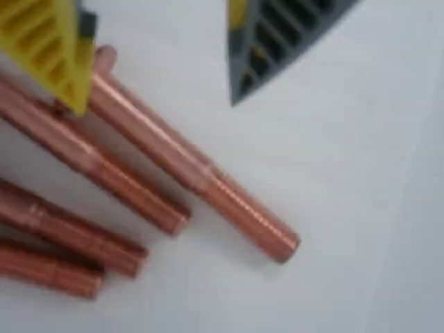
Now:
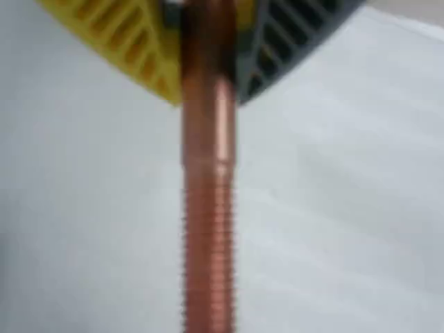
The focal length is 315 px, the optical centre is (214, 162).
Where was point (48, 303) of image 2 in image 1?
out of view
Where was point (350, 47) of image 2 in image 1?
[431, 190]
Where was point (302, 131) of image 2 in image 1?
[367, 295]
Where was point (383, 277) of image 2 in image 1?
out of view
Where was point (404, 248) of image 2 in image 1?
out of view
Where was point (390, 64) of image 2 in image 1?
out of view
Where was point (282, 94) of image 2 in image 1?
[338, 246]
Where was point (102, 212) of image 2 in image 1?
out of view
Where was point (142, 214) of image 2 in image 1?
out of view
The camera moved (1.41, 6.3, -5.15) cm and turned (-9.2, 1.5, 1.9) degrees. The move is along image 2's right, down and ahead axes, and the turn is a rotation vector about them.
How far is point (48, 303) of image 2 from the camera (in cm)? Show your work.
Same point in image 1: out of view, so can't triangulate
Depth by eye ≈ 27.0 cm
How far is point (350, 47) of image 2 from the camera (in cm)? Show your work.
Same point in image 1: (431, 190)
Lens distortion: small
With the camera's turn undone = (431, 190) rotated by (9.2, -1.5, -1.9) degrees = (419, 132)
Disparity in y = 132 − 47 = 85 px
Pixels from centre = 132 − 162 = -30 px
Depth = (focal length × move down − pixels from centre × move ahead) ÷ disparity = (315 × 6.3 − (-30) × (-5.15)) ÷ 85 = (1984.5 − 154.5) ÷ 85 = 1830 ÷ 85 = 21.5 cm
